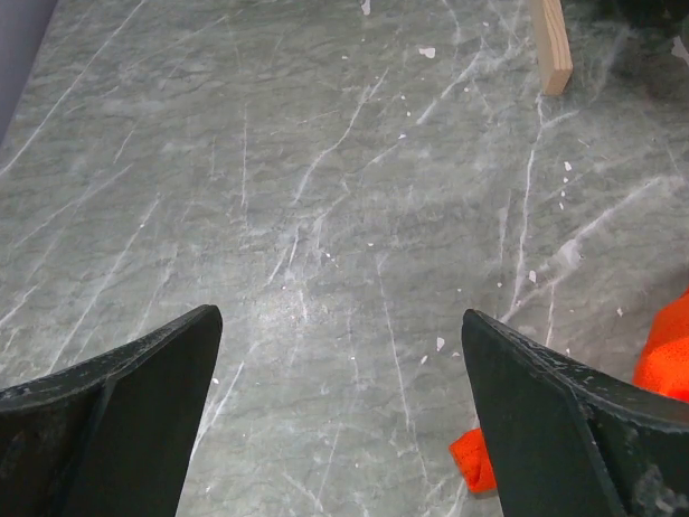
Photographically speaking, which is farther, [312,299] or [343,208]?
[343,208]

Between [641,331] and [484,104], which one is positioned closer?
[641,331]

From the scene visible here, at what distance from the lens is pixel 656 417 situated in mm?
63

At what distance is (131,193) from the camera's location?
11.83 inches

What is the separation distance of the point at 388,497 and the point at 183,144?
0.859 feet

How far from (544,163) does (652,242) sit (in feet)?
0.257

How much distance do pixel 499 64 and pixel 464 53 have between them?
2.7 cm

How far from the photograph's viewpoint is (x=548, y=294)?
24.6cm

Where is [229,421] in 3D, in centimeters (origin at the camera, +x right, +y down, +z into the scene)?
(-6.1, 8.7, 23.2)

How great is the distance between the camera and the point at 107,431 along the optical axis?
0.252 ft

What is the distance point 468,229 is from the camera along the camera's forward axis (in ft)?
0.876

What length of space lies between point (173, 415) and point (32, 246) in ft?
0.825

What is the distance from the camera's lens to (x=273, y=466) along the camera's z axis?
0.221m

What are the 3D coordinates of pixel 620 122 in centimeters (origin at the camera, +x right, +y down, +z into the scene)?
(18.4, -9.1, 29.1)

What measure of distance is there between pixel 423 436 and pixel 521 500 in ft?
0.418

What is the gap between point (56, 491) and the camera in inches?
2.57

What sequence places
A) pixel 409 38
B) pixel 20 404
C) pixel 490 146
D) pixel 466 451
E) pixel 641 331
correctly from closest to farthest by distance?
pixel 20 404 < pixel 466 451 < pixel 641 331 < pixel 490 146 < pixel 409 38

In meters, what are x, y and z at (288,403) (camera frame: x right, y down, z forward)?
(-0.030, 0.078, 0.234)

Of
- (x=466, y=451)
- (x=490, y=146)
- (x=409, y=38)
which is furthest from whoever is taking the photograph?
(x=409, y=38)

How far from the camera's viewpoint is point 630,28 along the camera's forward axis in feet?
1.068

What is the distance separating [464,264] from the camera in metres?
0.258

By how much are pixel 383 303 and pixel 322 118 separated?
145 millimetres

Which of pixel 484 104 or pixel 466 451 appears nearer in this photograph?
pixel 466 451
